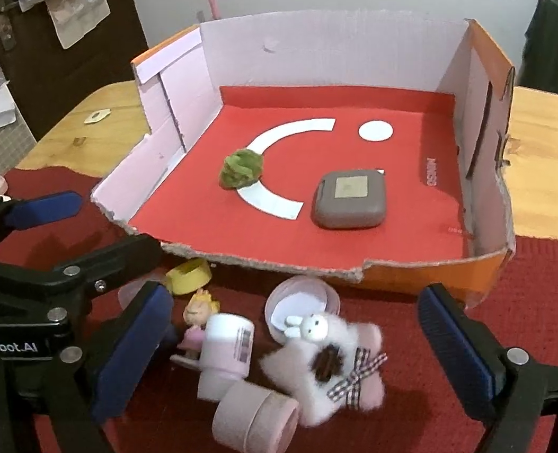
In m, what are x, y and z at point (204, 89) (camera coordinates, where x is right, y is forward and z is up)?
(-0.084, 0.335, 0.150)

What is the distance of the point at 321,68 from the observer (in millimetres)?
298

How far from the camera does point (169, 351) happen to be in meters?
0.187

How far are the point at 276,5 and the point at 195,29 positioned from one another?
109.0 centimetres

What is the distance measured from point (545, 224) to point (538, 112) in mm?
196

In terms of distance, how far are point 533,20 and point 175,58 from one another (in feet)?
4.178

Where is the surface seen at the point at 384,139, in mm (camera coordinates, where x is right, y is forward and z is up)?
(97, 281, 79)

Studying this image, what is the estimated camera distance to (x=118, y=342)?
7.7 centimetres

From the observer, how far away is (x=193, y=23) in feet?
4.314

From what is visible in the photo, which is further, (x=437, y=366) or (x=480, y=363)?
(x=437, y=366)

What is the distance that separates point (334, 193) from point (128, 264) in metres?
0.143

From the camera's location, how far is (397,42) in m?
0.251

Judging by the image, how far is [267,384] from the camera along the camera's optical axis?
0.167 meters

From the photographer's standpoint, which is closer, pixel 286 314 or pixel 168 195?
pixel 286 314

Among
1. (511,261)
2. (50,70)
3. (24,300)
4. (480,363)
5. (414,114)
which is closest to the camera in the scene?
(480,363)

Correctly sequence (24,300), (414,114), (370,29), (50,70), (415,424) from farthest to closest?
(50,70) > (414,114) > (370,29) > (415,424) > (24,300)

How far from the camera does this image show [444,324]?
0.087 meters

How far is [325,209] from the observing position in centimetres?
21.5

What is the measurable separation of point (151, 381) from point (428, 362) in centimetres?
16.2

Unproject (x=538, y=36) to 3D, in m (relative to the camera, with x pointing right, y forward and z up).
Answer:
(0.923, 0.733, 0.650)

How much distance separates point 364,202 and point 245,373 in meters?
0.128

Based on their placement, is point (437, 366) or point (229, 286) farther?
point (229, 286)

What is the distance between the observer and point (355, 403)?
142 millimetres
